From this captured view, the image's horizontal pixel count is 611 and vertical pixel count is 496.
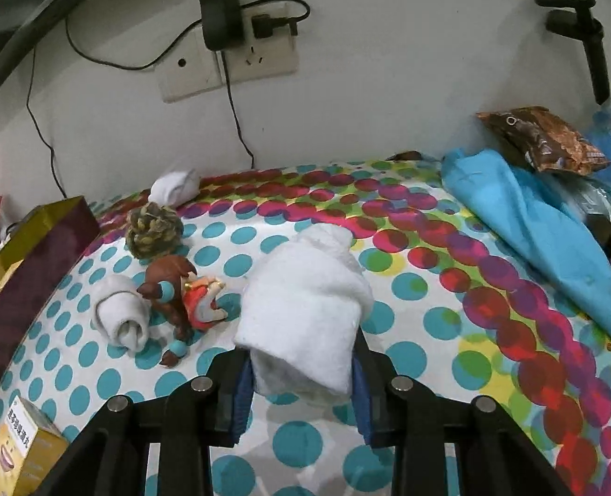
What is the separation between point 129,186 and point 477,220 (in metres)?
0.47

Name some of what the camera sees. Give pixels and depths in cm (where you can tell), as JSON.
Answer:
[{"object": "black adapter", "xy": [221, 17], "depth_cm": 19.6}, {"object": "rolled white sock", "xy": [307, 298], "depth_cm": 10.4}, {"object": "brown figurine", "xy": [176, 300]}, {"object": "socket plate", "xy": [232, 59], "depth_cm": 26.3}, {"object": "knitted brown-green ball", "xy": [153, 229], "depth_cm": 21.2}, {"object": "blue cloth", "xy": [554, 238]}]

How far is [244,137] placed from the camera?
0.33 meters

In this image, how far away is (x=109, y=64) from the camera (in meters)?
0.26

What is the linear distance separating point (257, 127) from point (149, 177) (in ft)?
0.62

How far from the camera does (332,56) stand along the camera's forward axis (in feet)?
0.85

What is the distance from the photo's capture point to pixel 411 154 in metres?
0.32

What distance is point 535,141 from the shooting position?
0.19 metres

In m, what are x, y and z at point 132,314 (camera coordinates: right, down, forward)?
(-0.109, 0.041, 0.154)

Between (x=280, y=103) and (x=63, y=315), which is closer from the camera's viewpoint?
(x=63, y=315)

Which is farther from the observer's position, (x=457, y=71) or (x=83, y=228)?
(x=83, y=228)

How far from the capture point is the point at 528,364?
0.390 ft

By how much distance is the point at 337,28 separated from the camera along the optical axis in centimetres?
23.7

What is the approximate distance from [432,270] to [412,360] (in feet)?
0.24

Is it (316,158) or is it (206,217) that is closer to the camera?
(206,217)

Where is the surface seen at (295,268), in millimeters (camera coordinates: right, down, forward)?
(-4, 8, 109)

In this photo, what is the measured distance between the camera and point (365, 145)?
327mm

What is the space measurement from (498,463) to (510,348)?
0.383 ft
